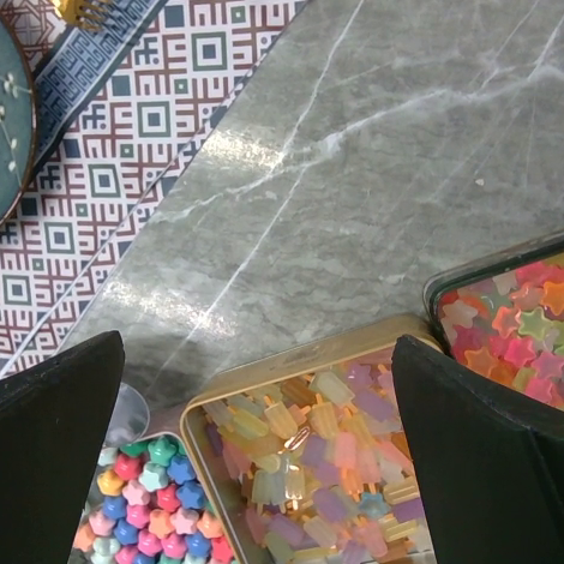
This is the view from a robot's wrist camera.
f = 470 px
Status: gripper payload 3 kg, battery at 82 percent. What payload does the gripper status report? 3 kg
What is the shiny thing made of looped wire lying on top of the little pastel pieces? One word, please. Paperclip
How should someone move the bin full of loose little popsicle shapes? Keep it level to avoid spills
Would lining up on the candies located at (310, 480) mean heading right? Yep.
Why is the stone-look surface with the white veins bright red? It isn't red; the veined surface is grey.
